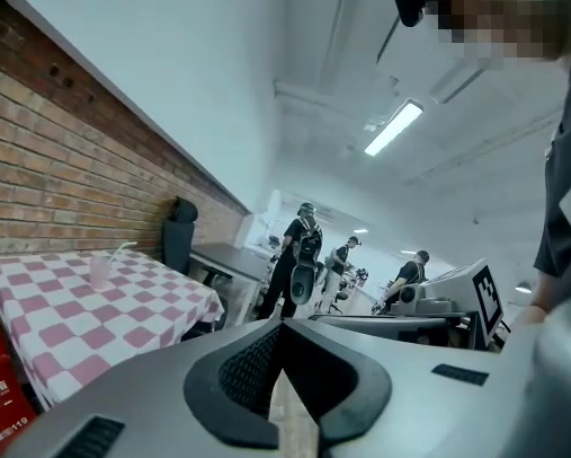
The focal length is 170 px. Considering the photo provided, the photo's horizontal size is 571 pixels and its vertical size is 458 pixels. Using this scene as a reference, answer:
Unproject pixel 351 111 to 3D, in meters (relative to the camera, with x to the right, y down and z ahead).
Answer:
(0.802, -1.419, 1.749)

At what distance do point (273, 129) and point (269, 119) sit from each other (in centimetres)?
32.0

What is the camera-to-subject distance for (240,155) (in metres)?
1.69

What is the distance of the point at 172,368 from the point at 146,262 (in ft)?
3.43

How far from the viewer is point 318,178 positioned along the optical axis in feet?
11.34

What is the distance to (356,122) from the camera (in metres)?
1.88

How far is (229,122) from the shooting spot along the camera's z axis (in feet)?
3.93

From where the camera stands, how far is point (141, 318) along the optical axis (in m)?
0.40

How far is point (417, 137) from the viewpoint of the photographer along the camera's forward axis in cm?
212.4

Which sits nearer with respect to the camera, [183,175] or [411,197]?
[183,175]

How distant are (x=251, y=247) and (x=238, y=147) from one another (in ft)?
8.40

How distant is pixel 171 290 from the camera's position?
0.65 metres

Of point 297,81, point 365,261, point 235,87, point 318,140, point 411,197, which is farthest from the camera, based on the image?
point 365,261

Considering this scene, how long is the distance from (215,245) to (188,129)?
61.94 inches

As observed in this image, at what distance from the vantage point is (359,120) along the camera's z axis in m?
1.82

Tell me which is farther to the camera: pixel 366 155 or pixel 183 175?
pixel 366 155

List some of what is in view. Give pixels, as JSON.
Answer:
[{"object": "cup", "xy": [99, 272]}]

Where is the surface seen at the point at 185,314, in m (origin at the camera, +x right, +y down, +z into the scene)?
(-0.382, 0.325, 0.548)
